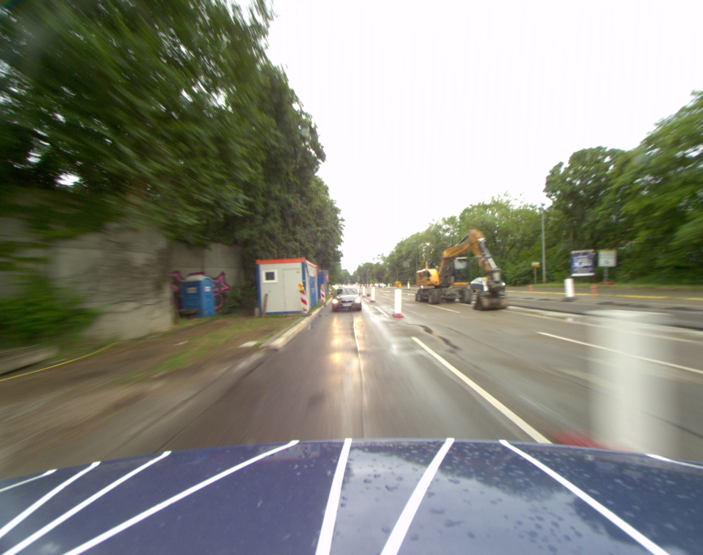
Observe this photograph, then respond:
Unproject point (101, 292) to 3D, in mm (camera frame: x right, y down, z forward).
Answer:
(-7138, 435, 8537)

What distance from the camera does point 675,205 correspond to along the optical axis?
22.0 metres

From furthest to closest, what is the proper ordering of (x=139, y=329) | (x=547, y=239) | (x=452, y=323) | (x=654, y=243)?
(x=547, y=239)
(x=654, y=243)
(x=452, y=323)
(x=139, y=329)

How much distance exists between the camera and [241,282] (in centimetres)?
1832

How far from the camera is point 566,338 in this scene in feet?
26.3

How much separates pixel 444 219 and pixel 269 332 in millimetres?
67750

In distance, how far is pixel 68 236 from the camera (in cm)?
794

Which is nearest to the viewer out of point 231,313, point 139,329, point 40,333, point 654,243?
point 40,333

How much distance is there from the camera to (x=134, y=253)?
9.41 metres

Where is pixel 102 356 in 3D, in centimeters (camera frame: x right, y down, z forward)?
(-636, 203, 758)

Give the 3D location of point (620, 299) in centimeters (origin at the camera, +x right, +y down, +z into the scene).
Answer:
(1554, 129, 1756)

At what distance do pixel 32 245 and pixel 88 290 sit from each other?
1.57 m

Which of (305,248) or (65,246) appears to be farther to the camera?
(305,248)

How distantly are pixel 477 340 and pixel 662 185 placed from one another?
3266cm

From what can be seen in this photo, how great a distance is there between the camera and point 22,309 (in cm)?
691

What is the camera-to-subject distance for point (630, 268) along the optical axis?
27620 mm

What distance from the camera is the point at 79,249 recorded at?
325 inches

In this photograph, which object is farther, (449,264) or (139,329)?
(449,264)

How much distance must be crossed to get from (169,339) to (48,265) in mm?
3558

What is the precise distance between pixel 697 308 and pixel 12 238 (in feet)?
74.4

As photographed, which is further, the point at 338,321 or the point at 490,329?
the point at 338,321

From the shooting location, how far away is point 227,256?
18500 mm

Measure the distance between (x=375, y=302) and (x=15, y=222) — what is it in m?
21.4
